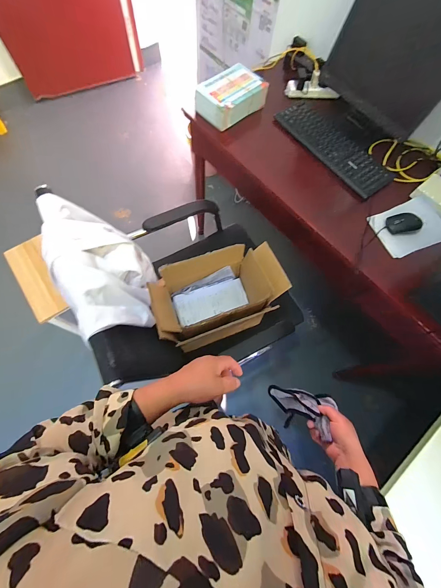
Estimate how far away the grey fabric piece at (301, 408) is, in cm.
58.1
